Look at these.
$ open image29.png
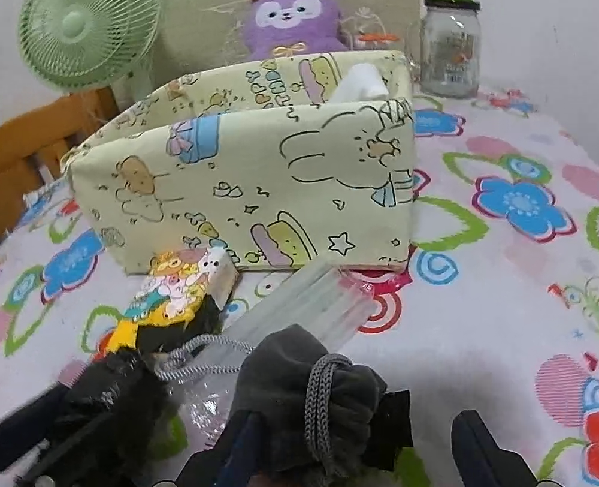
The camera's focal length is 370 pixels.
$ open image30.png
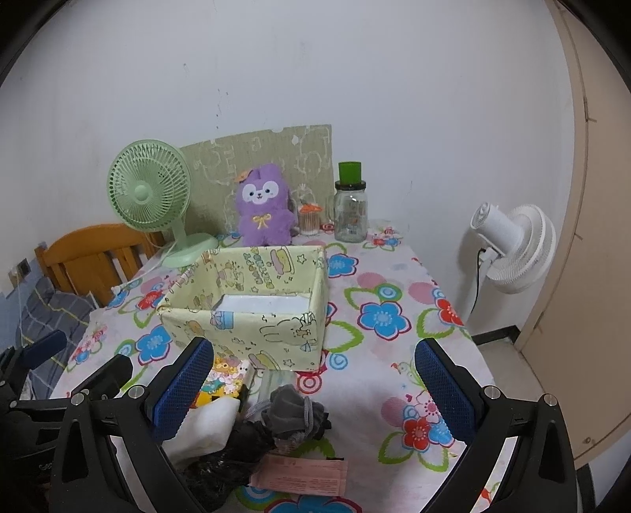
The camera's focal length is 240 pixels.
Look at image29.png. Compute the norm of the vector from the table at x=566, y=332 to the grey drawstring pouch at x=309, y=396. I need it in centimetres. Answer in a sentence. The 3D distance between the table at x=566, y=332 and the grey drawstring pouch at x=309, y=396 comes to 13.8 centimetres.
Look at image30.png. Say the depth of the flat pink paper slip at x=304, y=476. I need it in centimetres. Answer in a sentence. The flat pink paper slip at x=304, y=476 has a depth from the camera of 16.2 centimetres.
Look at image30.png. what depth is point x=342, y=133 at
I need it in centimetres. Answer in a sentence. The distance between the lens and point x=342, y=133 is 55.5 centimetres.
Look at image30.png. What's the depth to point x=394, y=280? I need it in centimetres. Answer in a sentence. The distance between the lens and point x=394, y=280 is 42.5 centimetres.
